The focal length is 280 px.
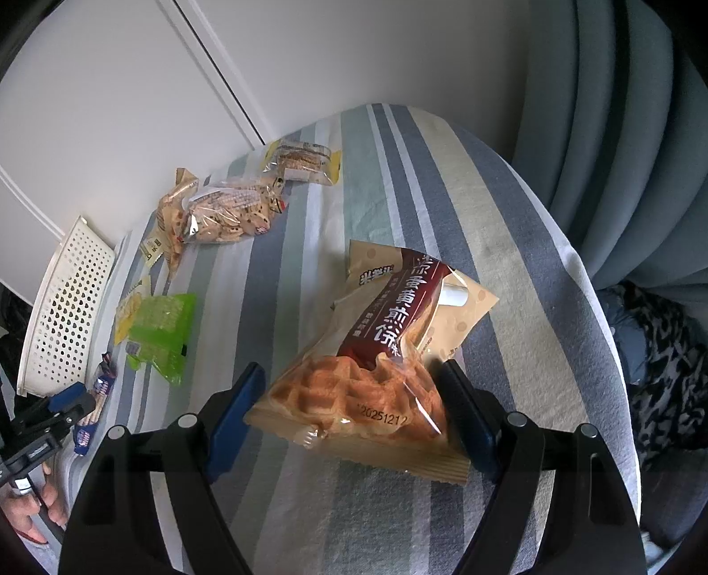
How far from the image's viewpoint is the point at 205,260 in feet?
0.712

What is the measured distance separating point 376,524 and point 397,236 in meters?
0.152

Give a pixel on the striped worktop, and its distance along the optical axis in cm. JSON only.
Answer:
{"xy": [398, 185], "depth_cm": 18.8}

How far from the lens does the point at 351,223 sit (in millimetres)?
182

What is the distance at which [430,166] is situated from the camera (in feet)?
0.619

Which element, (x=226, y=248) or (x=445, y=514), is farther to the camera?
(x=226, y=248)

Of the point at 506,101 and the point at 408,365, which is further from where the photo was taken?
the point at 506,101

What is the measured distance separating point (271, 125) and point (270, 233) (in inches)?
7.01

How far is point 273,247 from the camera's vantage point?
0.195 metres

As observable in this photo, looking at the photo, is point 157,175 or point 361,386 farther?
point 157,175

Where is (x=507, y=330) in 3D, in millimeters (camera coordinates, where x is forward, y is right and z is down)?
(111, 71, 20)

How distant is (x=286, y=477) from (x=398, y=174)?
20.6 cm

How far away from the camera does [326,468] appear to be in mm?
99

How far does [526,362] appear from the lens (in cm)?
10.0

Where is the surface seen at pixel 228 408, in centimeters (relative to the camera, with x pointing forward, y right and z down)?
(7.4, -3.9, 3.8)

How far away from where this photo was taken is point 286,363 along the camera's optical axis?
145 mm

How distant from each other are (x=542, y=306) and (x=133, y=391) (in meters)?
0.305

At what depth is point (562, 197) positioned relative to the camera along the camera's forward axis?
0.785ft
